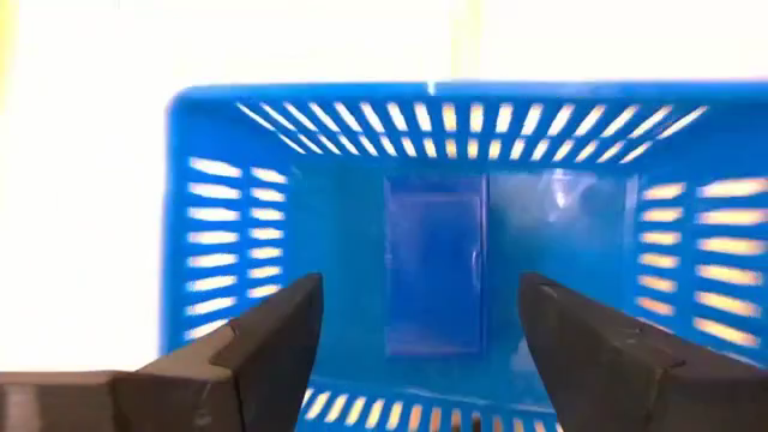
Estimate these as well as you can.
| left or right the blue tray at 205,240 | Left. |
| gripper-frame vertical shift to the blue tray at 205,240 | Up by 0.8 centimetres. |
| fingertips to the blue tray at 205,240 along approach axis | 1.5 centimetres. |
